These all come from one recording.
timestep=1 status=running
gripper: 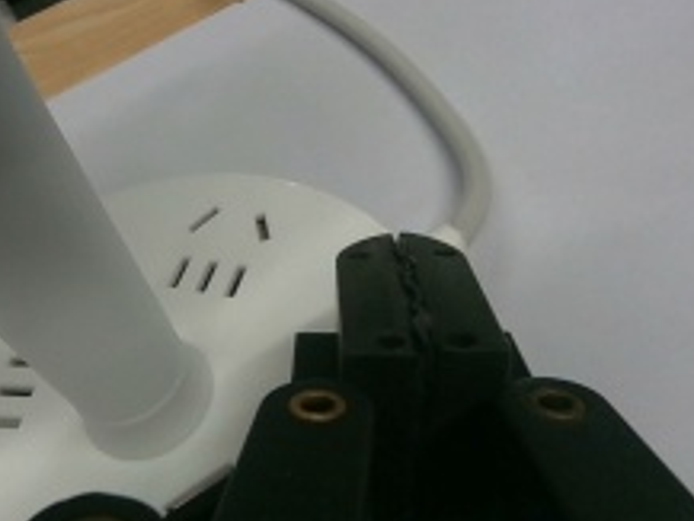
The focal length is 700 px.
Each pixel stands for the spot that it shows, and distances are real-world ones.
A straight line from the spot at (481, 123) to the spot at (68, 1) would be 20.4 centimetres long.
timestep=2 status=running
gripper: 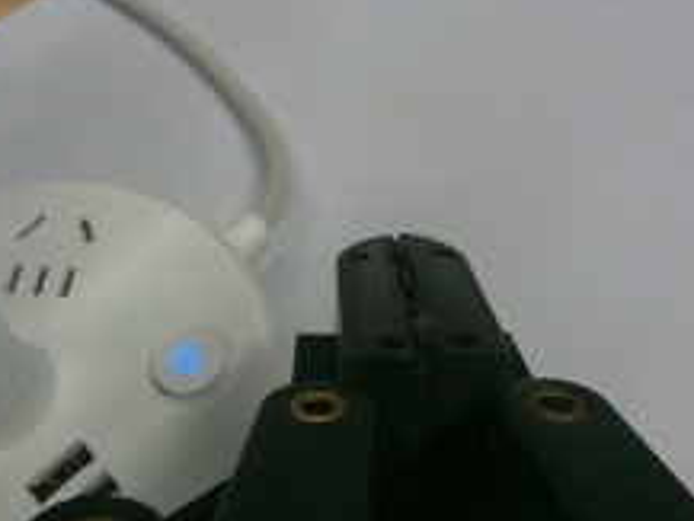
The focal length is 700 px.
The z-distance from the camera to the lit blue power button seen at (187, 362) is 14.2 centimetres.
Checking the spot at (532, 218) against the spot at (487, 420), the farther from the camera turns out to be the spot at (532, 218).
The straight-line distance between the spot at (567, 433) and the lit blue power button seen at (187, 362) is 9.3 centimetres.
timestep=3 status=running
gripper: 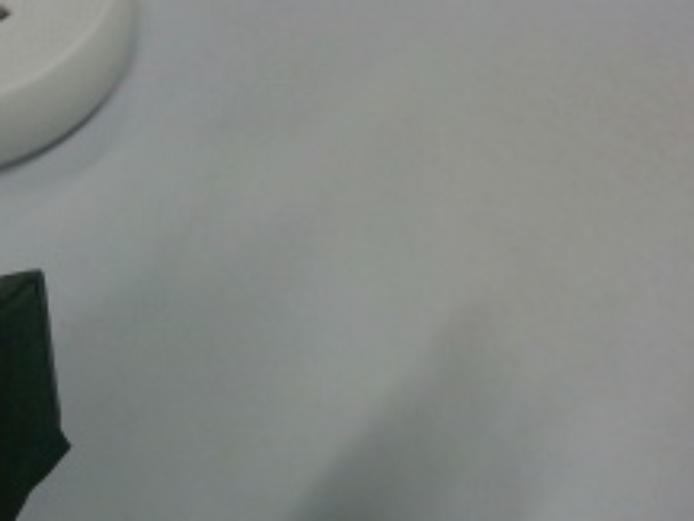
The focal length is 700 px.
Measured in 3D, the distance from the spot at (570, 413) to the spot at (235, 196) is 11.2 centimetres.
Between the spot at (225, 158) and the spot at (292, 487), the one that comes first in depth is the spot at (292, 487).
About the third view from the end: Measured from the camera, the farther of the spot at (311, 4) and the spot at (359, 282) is the spot at (311, 4).
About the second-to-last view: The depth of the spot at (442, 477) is 7.7 centimetres.
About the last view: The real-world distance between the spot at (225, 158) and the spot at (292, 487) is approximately 10.1 centimetres.
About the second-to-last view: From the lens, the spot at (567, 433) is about 6.7 centimetres away.
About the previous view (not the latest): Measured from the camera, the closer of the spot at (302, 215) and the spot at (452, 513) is the spot at (452, 513).
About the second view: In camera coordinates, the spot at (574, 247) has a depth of 19.3 centimetres.
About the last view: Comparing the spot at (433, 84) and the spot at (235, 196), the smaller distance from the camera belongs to the spot at (235, 196).
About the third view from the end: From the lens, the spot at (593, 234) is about 17.1 centimetres away.
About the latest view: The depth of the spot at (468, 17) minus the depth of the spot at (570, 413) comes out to 7.6 centimetres.
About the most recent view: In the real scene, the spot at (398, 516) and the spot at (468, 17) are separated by 18.3 centimetres, point to point.
